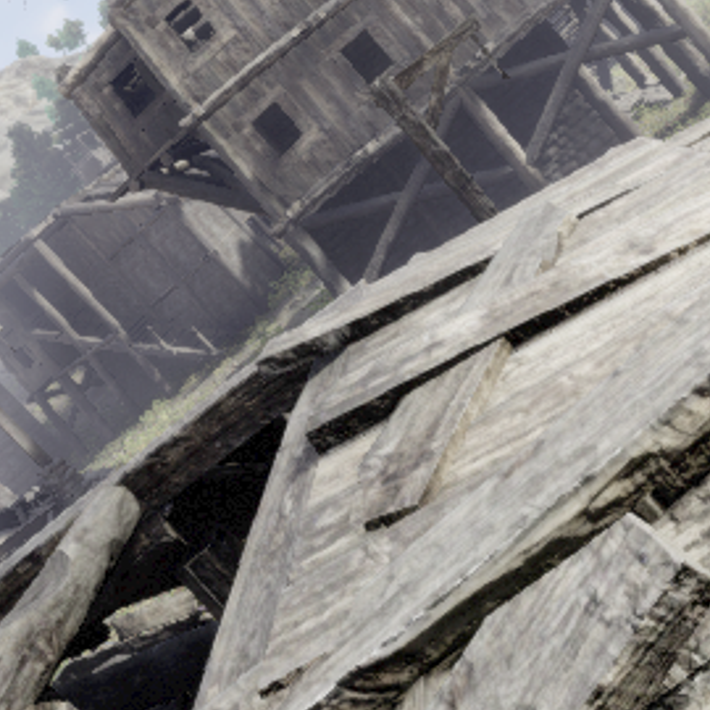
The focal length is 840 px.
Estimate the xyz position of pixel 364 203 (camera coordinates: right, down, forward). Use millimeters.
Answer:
(207, -3268, 17690)

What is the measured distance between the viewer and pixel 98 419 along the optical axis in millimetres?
42518

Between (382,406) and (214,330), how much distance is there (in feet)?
120

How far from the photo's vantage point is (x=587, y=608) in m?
1.76

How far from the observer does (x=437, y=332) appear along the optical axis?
13.6ft

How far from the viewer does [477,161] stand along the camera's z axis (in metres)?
19.3

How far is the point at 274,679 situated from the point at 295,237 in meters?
15.6

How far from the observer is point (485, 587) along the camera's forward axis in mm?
2204

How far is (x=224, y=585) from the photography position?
303 inches

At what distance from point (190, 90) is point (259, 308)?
2153 centimetres

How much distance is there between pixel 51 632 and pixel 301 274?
30.8m

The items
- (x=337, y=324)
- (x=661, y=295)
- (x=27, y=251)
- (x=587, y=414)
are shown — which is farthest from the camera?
(x=27, y=251)

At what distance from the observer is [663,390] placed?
6.92 feet

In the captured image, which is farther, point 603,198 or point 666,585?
point 603,198

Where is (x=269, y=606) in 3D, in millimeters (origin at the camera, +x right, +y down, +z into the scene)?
(-261, 786, 3079)

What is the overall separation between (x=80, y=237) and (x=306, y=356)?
37.2 meters

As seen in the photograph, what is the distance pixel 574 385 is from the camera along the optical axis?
305 centimetres

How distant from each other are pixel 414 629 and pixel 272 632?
665 mm

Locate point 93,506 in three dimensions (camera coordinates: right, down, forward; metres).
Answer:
(-1.96, 1.06, 7.16)

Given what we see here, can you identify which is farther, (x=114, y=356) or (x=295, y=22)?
(x=114, y=356)

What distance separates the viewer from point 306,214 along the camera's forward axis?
17.6 meters

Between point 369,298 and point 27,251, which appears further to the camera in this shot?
point 27,251

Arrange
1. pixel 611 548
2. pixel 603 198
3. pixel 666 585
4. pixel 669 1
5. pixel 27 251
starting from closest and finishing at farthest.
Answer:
pixel 666 585
pixel 611 548
pixel 603 198
pixel 669 1
pixel 27 251
